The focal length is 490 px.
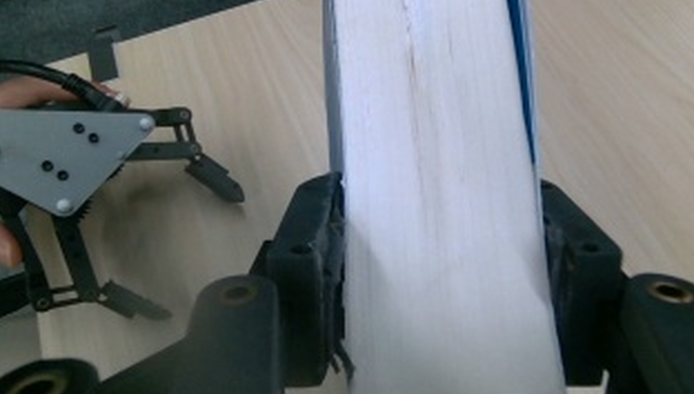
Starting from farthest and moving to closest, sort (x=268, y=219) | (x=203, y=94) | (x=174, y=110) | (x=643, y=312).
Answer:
(x=203, y=94), (x=268, y=219), (x=174, y=110), (x=643, y=312)

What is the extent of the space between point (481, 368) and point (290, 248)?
36mm

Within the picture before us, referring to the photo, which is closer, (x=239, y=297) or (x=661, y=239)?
(x=239, y=297)

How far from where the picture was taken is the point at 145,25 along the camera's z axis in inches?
50.56

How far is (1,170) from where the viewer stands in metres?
0.215

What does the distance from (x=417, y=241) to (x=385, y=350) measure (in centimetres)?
1.9

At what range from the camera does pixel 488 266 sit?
8.1 centimetres

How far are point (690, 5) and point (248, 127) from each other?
392mm

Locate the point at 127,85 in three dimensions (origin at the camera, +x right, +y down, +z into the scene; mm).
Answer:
(-176, -90, 398)

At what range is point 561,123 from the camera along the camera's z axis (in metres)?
0.357

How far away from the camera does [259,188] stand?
1.164 ft

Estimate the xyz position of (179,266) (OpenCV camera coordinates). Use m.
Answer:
(-0.113, 0.046, 0.335)

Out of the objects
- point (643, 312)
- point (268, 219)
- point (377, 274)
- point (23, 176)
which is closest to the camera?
point (643, 312)

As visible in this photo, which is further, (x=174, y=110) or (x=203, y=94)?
(x=203, y=94)

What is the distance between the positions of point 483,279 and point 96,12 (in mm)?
1499

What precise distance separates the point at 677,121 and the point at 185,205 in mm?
374

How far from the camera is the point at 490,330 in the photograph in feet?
0.256

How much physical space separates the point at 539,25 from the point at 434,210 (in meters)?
0.372

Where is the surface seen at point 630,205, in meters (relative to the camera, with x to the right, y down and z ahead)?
(0.200, 0.006, 0.327)

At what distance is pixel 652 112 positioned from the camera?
0.356 m

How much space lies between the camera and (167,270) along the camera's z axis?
33.4 cm

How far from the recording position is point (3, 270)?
41.85 inches

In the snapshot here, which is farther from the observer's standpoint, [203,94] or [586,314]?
[203,94]
